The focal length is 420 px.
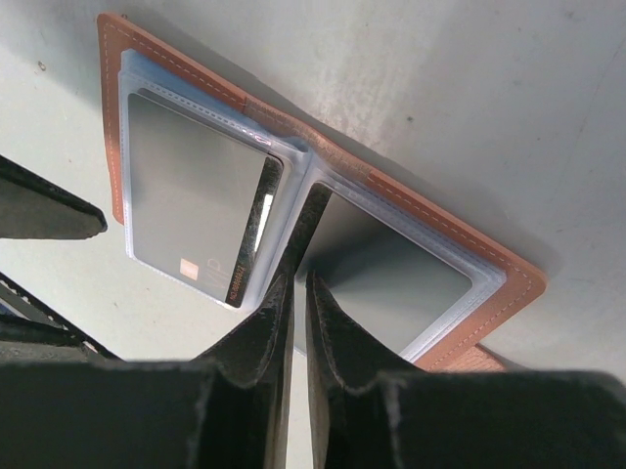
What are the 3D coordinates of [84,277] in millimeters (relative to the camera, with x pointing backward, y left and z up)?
(-280, 154, -29)

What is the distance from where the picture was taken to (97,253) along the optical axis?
0.25 meters

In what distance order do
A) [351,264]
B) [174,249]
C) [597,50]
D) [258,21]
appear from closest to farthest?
1. [597,50]
2. [258,21]
3. [351,264]
4. [174,249]

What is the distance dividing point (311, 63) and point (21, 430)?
10.6 centimetres

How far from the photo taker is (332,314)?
4.13 inches

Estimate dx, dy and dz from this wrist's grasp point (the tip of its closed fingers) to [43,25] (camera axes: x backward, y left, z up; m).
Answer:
(-0.006, 0.097, 0.096)

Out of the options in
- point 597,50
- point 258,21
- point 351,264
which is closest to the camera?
point 597,50

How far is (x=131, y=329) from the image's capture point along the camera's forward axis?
0.962 ft

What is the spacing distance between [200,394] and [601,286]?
118 millimetres

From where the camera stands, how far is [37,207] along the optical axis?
14.3cm

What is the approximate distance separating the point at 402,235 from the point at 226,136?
61 millimetres

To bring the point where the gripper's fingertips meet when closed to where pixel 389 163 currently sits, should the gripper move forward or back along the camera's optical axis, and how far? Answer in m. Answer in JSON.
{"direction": "back", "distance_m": 0.028}

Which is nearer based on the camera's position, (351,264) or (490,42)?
(490,42)

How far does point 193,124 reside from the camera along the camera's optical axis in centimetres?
13.2

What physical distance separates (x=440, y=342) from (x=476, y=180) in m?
0.06

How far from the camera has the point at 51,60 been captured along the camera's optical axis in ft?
0.54

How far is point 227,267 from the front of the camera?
0.17 metres

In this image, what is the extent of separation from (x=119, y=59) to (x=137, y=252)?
3.25 inches

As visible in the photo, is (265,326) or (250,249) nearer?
(265,326)

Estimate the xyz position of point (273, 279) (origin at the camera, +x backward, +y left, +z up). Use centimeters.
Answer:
(-16.0, 1.5, -1.7)

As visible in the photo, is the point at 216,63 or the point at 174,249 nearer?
the point at 216,63

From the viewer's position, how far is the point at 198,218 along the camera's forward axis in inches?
6.20

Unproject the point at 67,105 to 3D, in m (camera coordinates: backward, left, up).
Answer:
(-0.177, 0.106, 0.056)

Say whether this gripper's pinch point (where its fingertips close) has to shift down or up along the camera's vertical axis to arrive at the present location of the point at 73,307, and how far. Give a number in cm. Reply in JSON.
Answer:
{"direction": "down", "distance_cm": 4.0}

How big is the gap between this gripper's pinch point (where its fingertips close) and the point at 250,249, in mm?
22

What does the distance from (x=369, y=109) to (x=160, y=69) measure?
6.9 cm

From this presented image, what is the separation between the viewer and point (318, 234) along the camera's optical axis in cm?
13.6
